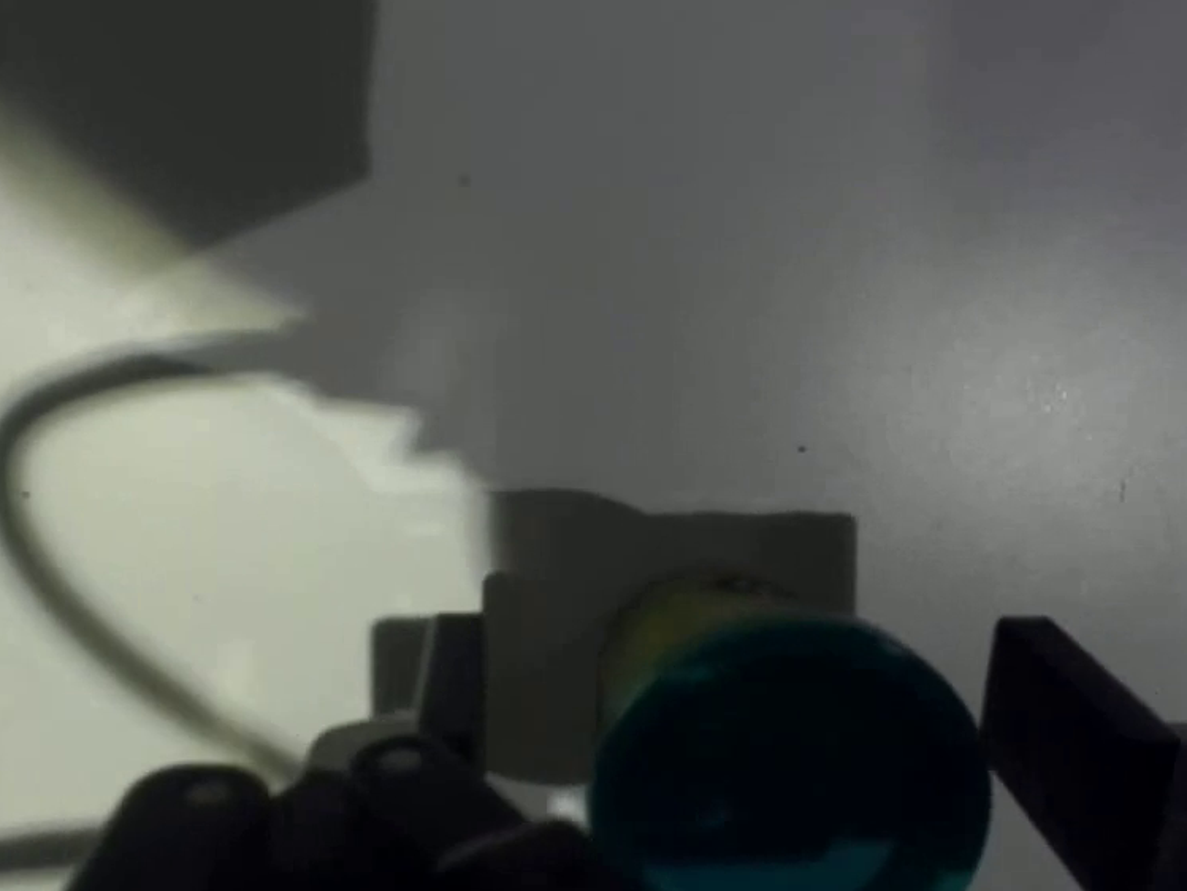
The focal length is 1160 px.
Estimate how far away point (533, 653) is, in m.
0.20
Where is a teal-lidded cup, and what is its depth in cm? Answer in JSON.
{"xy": [791, 774], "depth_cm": 15.1}
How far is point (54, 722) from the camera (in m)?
0.20
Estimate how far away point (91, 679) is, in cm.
19.7
